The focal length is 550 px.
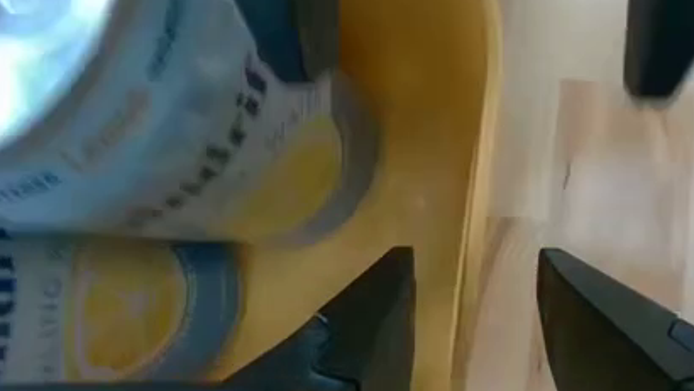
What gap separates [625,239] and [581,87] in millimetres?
52

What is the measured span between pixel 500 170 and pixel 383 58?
0.053 m

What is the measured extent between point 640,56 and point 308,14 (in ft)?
0.132

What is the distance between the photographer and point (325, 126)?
0.138m

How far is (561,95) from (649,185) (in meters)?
0.040

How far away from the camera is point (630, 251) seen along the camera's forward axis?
0.529 ft

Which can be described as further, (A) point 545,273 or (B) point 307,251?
(B) point 307,251

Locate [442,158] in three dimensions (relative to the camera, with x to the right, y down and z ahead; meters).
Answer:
(0.032, -0.012, 0.178)

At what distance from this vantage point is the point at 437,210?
0.178 m

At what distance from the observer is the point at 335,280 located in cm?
18.6

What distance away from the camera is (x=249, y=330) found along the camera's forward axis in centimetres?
19.1

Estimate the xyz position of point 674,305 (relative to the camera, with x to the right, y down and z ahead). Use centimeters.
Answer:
(10.0, 3.4, 15.6)

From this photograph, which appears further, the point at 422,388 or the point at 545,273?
the point at 422,388

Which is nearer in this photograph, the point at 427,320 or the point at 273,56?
the point at 273,56

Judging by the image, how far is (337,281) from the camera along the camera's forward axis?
18.5 cm

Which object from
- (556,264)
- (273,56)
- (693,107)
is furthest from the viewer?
(693,107)

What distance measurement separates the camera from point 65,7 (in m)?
0.081

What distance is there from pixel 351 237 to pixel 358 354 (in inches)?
4.76

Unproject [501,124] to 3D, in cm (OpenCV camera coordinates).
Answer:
(5.2, -2.4, 17.8)

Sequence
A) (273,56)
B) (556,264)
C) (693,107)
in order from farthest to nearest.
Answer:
(693,107)
(556,264)
(273,56)

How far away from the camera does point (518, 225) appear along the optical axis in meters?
0.173

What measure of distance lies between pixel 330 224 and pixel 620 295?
0.113m

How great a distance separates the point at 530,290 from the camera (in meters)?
0.169
